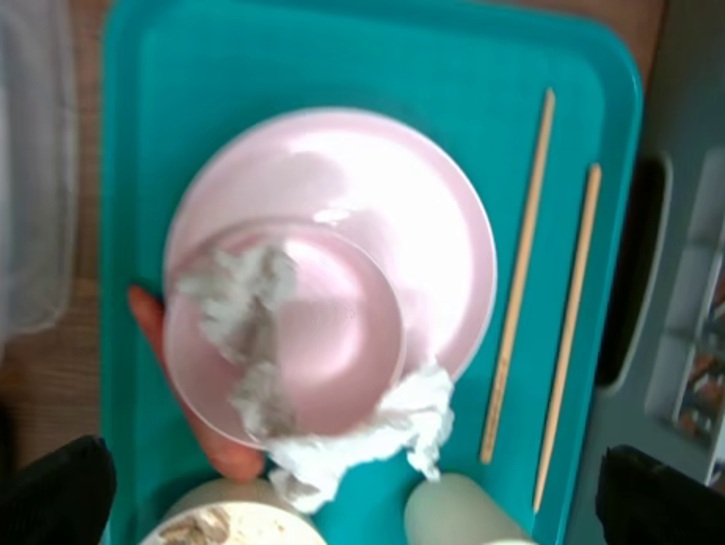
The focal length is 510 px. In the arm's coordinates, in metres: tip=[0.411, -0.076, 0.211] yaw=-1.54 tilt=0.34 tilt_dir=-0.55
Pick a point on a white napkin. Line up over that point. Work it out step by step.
White napkin: at (239, 291)
Spot straight below the gripper: (294, 297)
Offset right in the image ≈ -0.026 m
Offset up in the image ≈ 0.004 m
Image right, in the arm's axes = (cos(yaw), sin(yaw)) = (cos(-1.54), sin(-1.54)) = (0.031, -1.000)
Image up, in the arm's axes = (-sin(yaw), cos(yaw)) = (1.000, 0.031)
Move = offset right × image right + offset up × image up = -0.026 × (0.031, -1.000) + 0.004 × (1.000, 0.031) = (0.003, 0.026) m
Goal = tip + move = (0.411, -0.076) + (0.003, 0.026) = (0.414, -0.050) m
Length of the move = √(0.003² + 0.026²) = 0.026 m
Lined up before the move (within 0.02 m)? 0.026 ≥ 0.02, so no
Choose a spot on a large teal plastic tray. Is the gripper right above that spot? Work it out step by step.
Large teal plastic tray: at (218, 63)
Spot straight below the gripper: (294, 297)
Offset right in the image ≈ -0.036 m
Offset up in the image ≈ 0.118 m
Image right, in the arm's axes = (cos(yaw), sin(yaw)) = (cos(-1.54), sin(-1.54)) = (0.031, -1.000)
Image up, in the arm's axes = (-sin(yaw), cos(yaw)) = (1.000, 0.031)
Move = offset right × image right + offset up × image up = -0.036 × (0.031, -1.000) + 0.118 × (1.000, 0.031) = (0.117, 0.040) m
Goal = tip + move = (0.411, -0.076) + (0.117, 0.040) = (0.528, -0.036) m
Length of the move = √(0.117² + 0.040²) = 0.124 m
Lined up (within 0.02 m)? 0.124 ≥ 0.02, so no
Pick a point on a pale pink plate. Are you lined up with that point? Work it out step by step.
Pale pink plate: at (333, 167)
Spot straight below the gripper: (294, 297)
Offset right in the image ≈ 0.025 m
Offset up in the image ≈ 0.064 m
Image right, in the arm's axes = (cos(yaw), sin(yaw)) = (cos(-1.54), sin(-1.54)) = (0.031, -1.000)
Image up, in the arm's axes = (-sin(yaw), cos(yaw)) = (1.000, 0.031)
Move = offset right × image right + offset up × image up = 0.025 × (0.031, -1.000) + 0.064 × (1.000, 0.031) = (0.065, -0.023) m
Goal = tip + move = (0.411, -0.076) + (0.065, -0.023) = (0.476, -0.099) m
Length of the move = √(0.065² + (-0.023)²) = 0.069 m
Lined up (within 0.02 m)? 0.069 ≥ 0.02, so no
